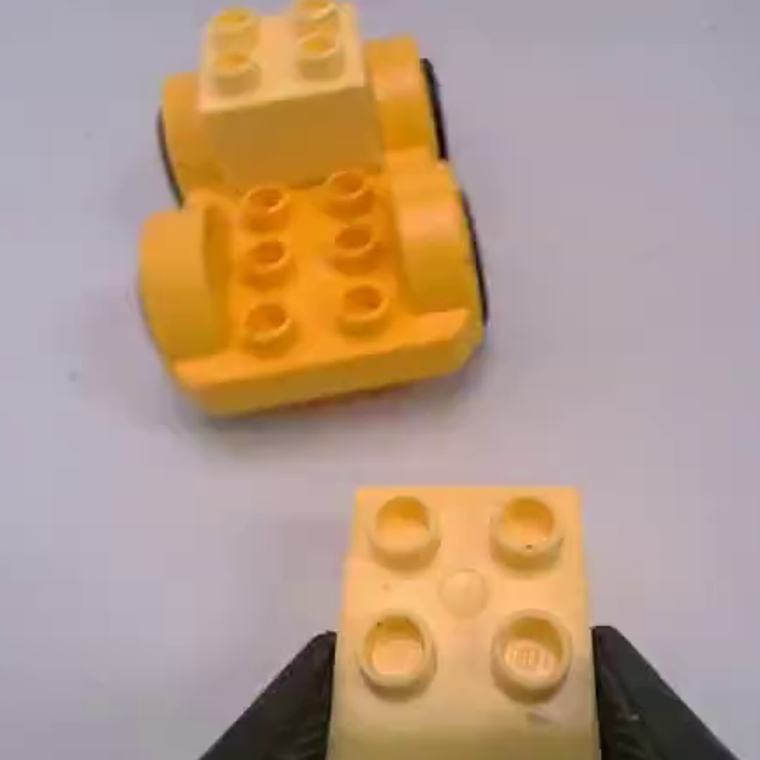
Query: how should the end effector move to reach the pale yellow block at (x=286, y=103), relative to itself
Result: I'd say 0.033 m to the left, 0.069 m up and 0.070 m forward.
